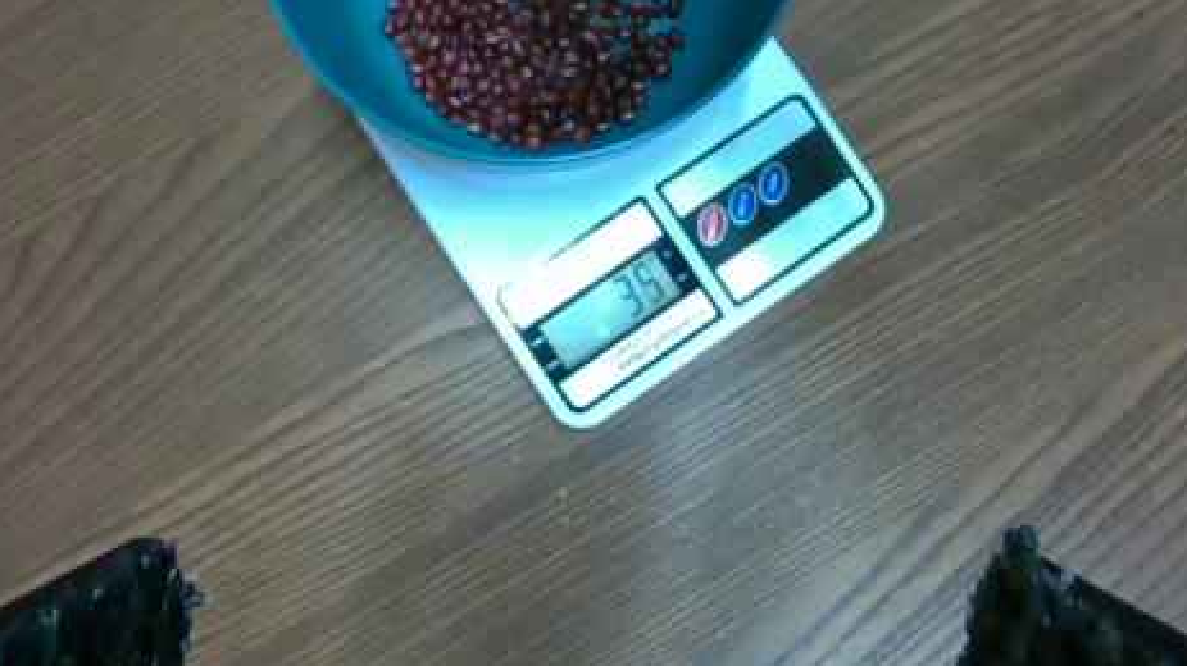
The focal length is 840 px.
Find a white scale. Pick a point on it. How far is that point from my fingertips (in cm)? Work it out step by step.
Where the fingertips would meet: pixel (585, 589), depth ≈ 9.5 cm
White scale: pixel (626, 254), depth ≈ 31.6 cm
Forward = object depth − fingertip depth = 31.6 − 9.5 = 22.1 cm
Right of the fingertips ≈ 1.3 cm
Down from the fingertips ≈ -4.9 cm
Straight-line distance = √(forward² + right² + down²) = √(22.1² + 1.3² + (-4.9)²) = 22.7 cm
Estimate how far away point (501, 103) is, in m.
0.29
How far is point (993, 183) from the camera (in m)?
0.34
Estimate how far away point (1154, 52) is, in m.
0.34
